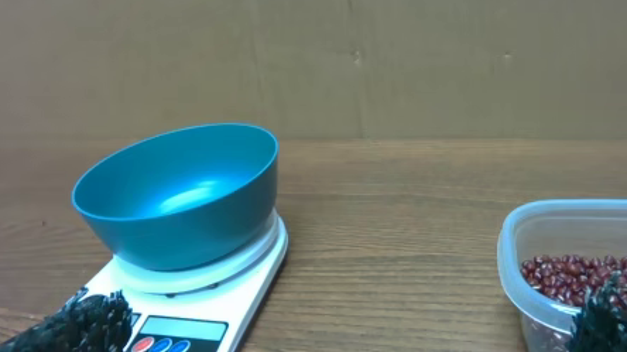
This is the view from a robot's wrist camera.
<question>The blue bowl located at (x=175, y=197) and the white scale located at (x=194, y=307): which of them is farther from the lens?</question>
<answer>the blue bowl</answer>
<question>Based on this photo, what's the distance between the blue bowl located at (x=175, y=197) and the white scale located at (x=194, y=307)?</question>
<answer>around 5.6 in</answer>
<question>Give me the width of the blue bowl located at (x=175, y=197), please.</question>
<answer>around 5.4 in</answer>
